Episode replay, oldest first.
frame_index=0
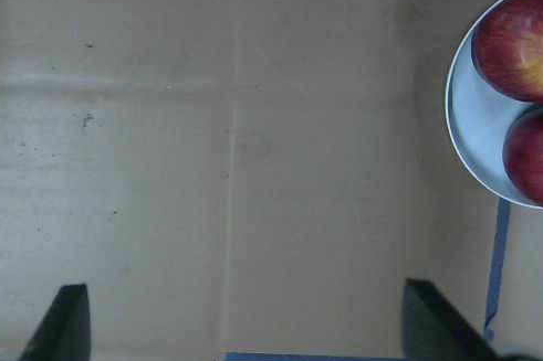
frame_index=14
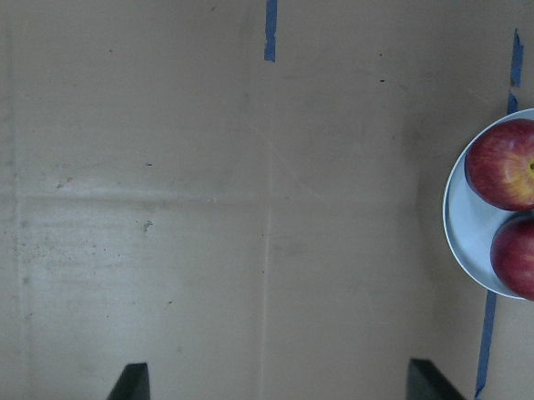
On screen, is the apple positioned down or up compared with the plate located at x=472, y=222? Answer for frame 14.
up
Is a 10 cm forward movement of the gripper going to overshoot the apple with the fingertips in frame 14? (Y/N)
N
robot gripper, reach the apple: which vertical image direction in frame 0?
up
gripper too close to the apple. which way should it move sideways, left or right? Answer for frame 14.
left
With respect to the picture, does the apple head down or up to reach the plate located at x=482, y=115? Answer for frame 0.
down
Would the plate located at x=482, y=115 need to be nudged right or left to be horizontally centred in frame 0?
left
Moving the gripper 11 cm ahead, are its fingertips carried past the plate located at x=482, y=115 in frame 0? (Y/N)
N
